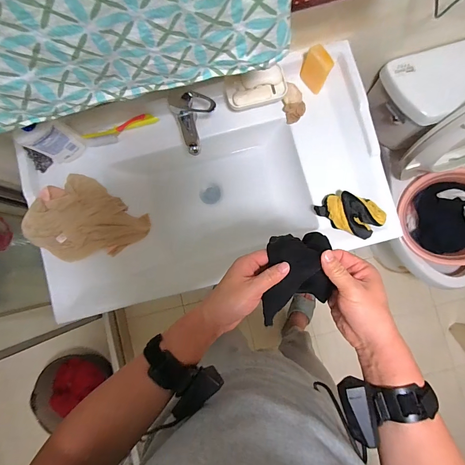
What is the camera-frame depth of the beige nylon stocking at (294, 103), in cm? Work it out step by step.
Opposite edges: (287, 82), (298, 120)
Actual span across the line of sight ≈ 9.5 cm
Span in the image = √((298 - 287)² + (120 - 82)²) = 40 px
Focal length ≈ 290 px
Depth = focal length × actual span / span in the image = 290 × 9.5 / 40 = 68.9 cm
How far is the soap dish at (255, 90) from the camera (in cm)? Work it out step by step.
Opposite edges: (225, 96), (285, 80)
Actual span across the line of sight ≈ 14.0 cm
Span in the image = √((285 - 225)² + (96 - 80)²) = 62 px
Depth = focal length × actual span / span in the image = 290 × 14.0 / 62 = 65.5 cm
